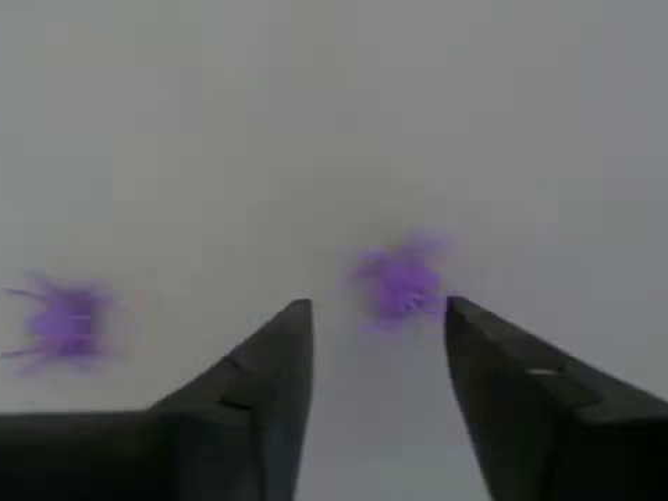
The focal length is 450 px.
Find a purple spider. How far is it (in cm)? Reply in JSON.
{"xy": [64, 326], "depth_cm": 13.7}
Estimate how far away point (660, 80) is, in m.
0.141
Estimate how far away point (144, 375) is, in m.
0.137
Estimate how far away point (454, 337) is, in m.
0.098
